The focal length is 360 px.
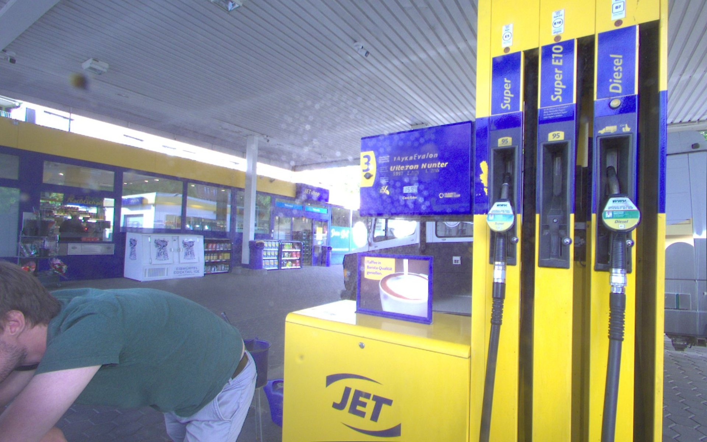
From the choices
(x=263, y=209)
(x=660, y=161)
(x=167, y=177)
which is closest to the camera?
(x=660, y=161)

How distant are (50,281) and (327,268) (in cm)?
998

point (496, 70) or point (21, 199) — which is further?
point (21, 199)

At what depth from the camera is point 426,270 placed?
5.99 m

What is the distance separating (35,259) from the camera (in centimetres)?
777

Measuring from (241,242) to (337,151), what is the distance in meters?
5.01

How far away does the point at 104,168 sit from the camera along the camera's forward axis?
9.41 meters

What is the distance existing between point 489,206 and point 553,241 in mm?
233

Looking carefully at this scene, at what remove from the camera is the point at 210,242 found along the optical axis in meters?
11.5

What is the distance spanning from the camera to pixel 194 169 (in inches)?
451

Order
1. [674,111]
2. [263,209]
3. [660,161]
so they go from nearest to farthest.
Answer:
[674,111], [660,161], [263,209]

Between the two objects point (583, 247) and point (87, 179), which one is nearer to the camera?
point (583, 247)

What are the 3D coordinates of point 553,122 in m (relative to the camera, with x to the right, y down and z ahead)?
(0.69, -0.35, 1.26)

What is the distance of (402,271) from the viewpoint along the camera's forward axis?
18.7 ft

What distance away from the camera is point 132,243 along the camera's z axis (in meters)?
9.66

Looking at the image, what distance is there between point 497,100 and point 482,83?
7cm

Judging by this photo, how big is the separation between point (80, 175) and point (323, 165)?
29.7 feet

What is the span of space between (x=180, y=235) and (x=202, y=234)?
152cm

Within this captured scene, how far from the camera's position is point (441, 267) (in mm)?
5496

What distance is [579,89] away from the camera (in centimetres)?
124

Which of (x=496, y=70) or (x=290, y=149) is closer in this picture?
(x=496, y=70)

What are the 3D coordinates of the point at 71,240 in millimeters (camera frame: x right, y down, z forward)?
(-7956, 343, 10203)

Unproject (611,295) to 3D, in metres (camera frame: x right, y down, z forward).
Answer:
(3.02, 0.76, 4.24)
